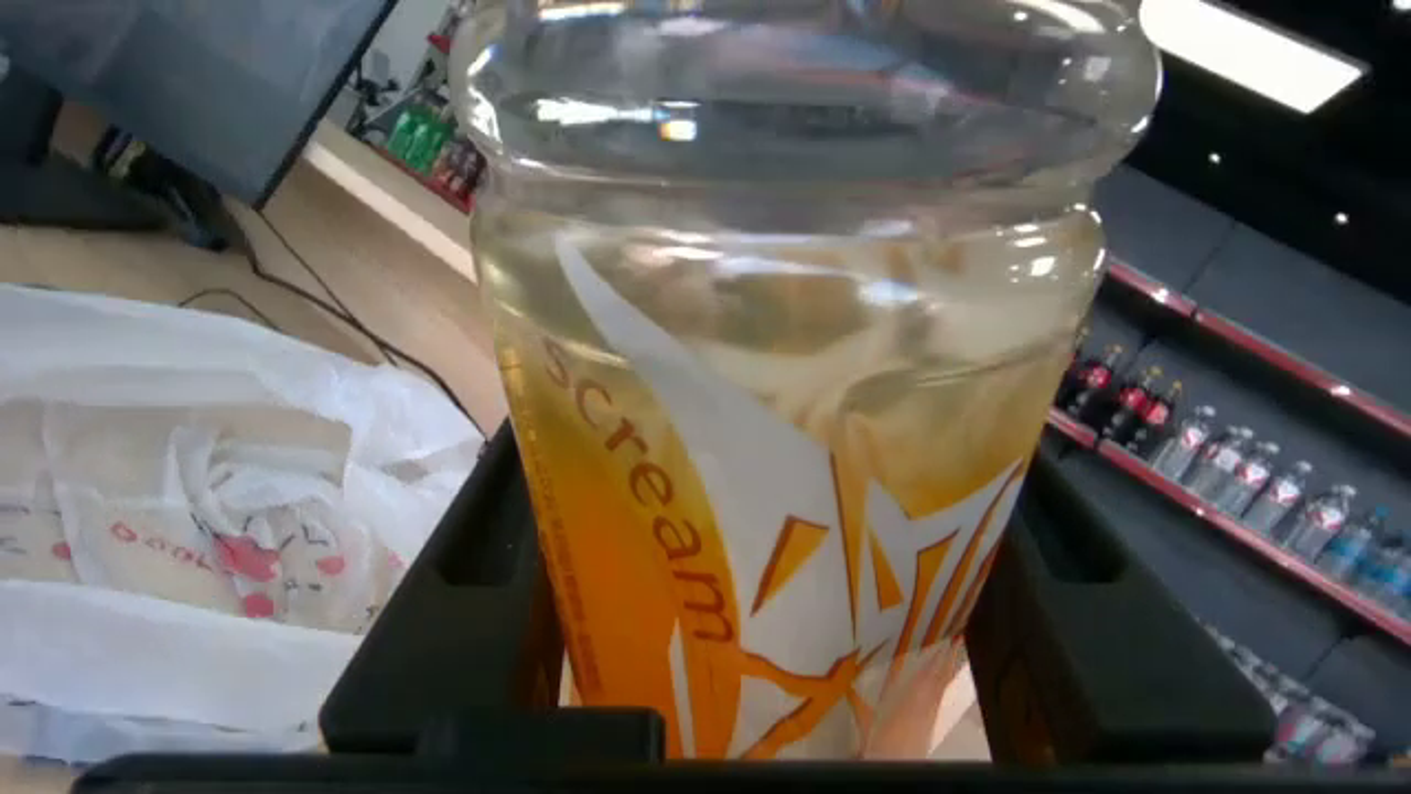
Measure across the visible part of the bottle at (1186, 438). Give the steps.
Physical size ≈ 22.4 cm
Opposite edges: (1162, 474), (1208, 407)
Size in pixels = √((1208 − 1162)² + (474 − 407)²) = 81 px
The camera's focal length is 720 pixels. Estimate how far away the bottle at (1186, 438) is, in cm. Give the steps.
Distance = focal length × physical size / size in pixels = 720 × 22.4 / 81 = 199.1 cm
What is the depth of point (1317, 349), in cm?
204.0
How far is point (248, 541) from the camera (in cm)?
41.1
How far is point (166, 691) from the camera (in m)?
0.283
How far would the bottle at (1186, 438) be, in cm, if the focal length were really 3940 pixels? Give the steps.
Distance = focal length × physical size / size in pixels = 3940 × 22.4 / 81 = 1089.6 cm
